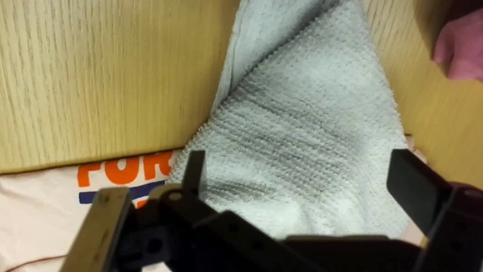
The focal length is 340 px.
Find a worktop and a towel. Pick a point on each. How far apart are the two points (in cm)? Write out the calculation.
Worktop: pixel (60, 66), depth ≈ 24.3 cm
Towel: pixel (308, 108), depth ≈ 24.0 cm
Offset in the image plane ≈ 18.0 cm
Depth offset = 24.3 - 24.0 = 0.3 cm
Straight-line distance = √(offset in the image plane² + depth offset²) = √(18.0² + 0.3²) = 18.0 cm
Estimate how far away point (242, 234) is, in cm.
8.7
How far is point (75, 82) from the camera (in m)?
0.249
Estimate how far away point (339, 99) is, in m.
0.242
